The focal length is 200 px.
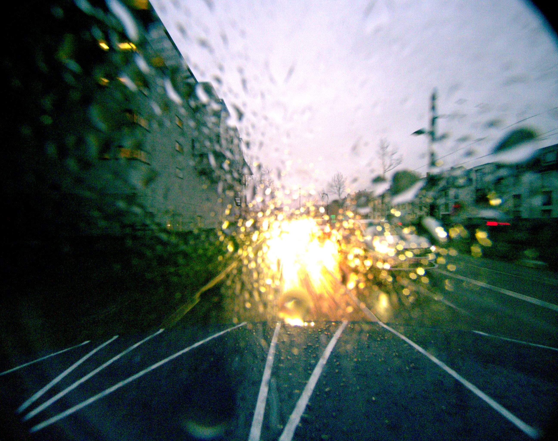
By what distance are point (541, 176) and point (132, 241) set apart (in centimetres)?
5503

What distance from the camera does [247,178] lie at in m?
16.9

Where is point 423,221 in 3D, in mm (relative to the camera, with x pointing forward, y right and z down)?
(57298, 41919, -315)

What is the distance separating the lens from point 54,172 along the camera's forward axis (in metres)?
15.8

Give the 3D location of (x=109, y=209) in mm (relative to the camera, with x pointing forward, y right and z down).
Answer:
(15740, -13709, -1053)

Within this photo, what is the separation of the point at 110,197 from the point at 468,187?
61318mm

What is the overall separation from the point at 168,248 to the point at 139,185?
28.4 ft

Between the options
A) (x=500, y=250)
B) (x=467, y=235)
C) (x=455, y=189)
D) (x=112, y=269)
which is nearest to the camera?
(x=112, y=269)

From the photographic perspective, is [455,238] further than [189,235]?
No

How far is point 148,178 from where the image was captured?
56.5 ft

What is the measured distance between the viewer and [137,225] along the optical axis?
15.8 m

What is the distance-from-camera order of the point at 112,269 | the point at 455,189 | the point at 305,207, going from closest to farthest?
the point at 112,269 → the point at 455,189 → the point at 305,207

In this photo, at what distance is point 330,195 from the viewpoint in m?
29.3

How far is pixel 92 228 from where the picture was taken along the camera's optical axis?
15.8 metres

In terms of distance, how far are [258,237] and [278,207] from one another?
32.4 metres

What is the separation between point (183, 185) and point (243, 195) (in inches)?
1376

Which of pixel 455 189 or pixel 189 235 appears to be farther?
pixel 455 189

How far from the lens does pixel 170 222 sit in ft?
66.9

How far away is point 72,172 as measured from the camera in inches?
620

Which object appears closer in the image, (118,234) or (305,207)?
(118,234)

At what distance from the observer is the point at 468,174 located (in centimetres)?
4441

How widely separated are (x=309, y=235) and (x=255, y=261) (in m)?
12.4

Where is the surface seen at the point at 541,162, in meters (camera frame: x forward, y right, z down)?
(31.27, 41.73, -9.61)
